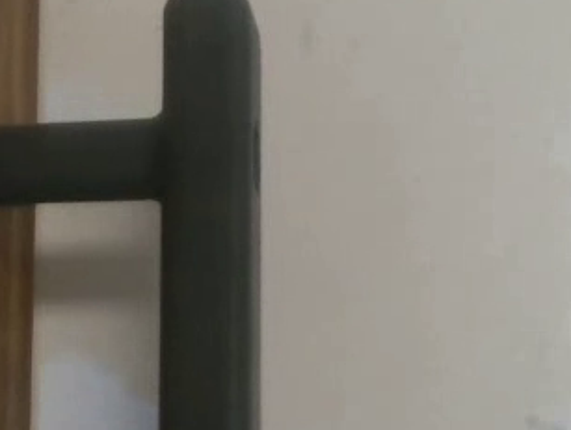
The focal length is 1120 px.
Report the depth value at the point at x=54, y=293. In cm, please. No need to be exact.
25 centimetres
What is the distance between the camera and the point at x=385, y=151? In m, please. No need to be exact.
0.24 metres
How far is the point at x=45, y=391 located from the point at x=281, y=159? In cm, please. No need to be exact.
7 centimetres
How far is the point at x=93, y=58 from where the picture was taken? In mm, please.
256 millimetres
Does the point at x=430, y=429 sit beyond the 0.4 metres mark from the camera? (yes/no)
No
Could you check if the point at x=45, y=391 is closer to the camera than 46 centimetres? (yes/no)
Yes
